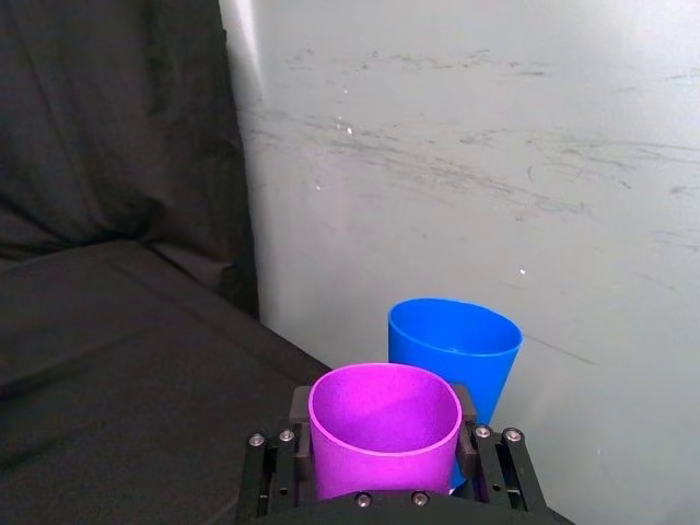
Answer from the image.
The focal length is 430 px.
**Roughly how far is pixel (428, 16) from pixel (44, 406) in the actual scene?**
60.1 centimetres

**I'd like the distance from the camera to pixel (34, 27).**
55.9 centimetres

**What's the straight distance from pixel (34, 27) over to pixel (605, 172)?**
72.0 centimetres

**What's the depth to pixel (428, 16)?**
53.4 centimetres

**Is the gap between the camera and pixel (559, 298) smaller than 30 centimetres? True or false?**
false

**Depth reading at pixel (44, 406)?**
39.9 centimetres

